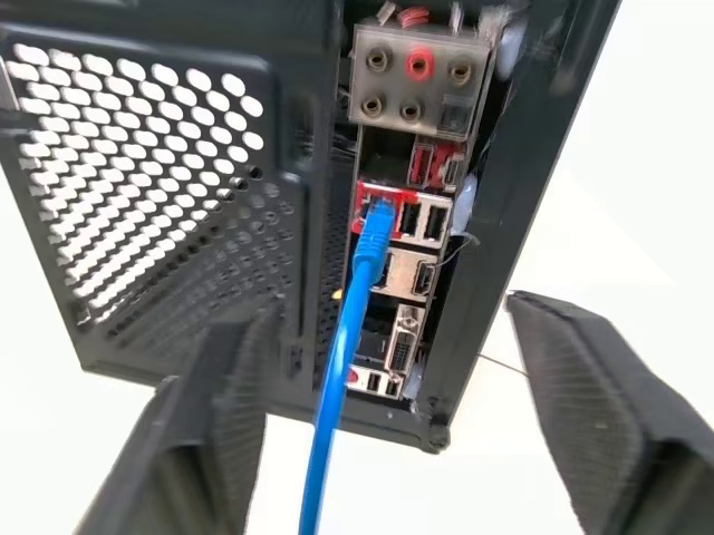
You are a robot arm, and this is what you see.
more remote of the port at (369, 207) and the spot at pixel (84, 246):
The spot at pixel (84, 246).
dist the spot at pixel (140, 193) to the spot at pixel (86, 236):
3.5 cm.
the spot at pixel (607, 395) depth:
6.7 cm.
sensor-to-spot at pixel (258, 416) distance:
8.0 cm.
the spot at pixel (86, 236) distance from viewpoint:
16.9 cm.
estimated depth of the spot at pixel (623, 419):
6.3 cm.
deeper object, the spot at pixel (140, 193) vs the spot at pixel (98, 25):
The spot at pixel (140, 193).
